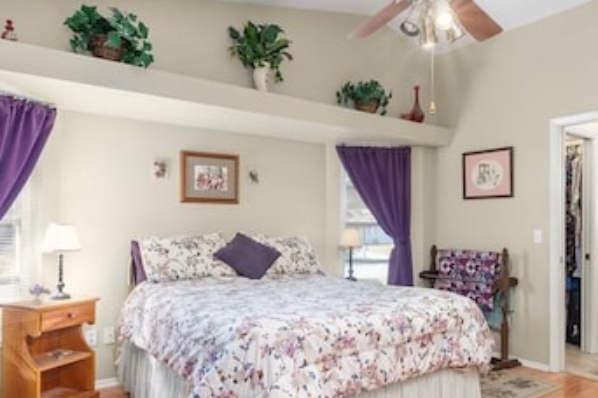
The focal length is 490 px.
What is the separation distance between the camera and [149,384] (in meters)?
3.28

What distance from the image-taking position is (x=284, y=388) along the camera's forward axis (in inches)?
83.4

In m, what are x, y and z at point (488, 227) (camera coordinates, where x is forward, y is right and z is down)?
(4.54, 1.84, 0.28)

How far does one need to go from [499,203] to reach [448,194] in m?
0.63

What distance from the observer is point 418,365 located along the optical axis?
2.63m

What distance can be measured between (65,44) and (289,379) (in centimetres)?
282

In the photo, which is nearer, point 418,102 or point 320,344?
point 320,344

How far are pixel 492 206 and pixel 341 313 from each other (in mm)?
2624

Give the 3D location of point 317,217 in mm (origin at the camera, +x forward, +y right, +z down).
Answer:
(4940, 212, 192)

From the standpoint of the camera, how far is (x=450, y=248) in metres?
4.89

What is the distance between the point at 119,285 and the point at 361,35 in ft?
8.61

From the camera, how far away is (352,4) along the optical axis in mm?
4556

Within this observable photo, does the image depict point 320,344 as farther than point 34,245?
No

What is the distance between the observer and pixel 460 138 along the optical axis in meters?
4.87

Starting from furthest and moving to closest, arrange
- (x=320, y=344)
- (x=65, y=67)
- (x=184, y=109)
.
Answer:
(x=184, y=109) > (x=65, y=67) > (x=320, y=344)

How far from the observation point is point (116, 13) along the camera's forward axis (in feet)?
11.1

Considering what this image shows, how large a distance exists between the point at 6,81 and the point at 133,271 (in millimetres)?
1565

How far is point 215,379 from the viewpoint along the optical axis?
2.19 metres

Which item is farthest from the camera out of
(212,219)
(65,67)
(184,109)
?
(212,219)

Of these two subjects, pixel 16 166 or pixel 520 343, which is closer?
pixel 16 166

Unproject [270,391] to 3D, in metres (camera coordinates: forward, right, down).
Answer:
(2.09, -0.11, 0.82)

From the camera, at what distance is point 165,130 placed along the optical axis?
4.27 metres

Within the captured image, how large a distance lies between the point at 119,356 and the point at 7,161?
1.60 metres
